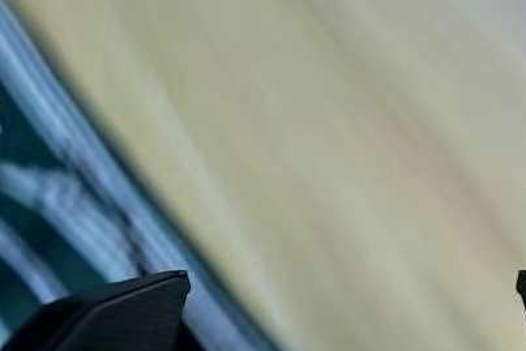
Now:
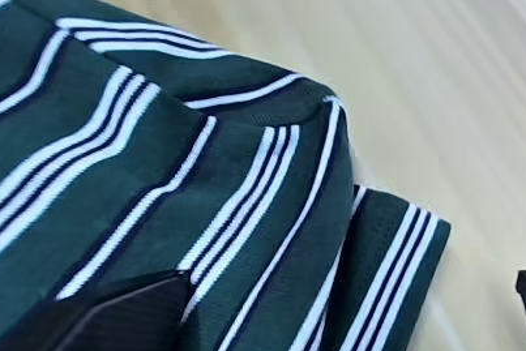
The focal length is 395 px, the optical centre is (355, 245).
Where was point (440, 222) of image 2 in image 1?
moved
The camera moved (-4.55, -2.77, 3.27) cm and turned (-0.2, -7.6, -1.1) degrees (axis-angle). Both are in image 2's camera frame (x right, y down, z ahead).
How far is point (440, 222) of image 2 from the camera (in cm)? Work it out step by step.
Match in image 1: it moved, so can't triangulate
Depth by eye ≈ 12.2 cm
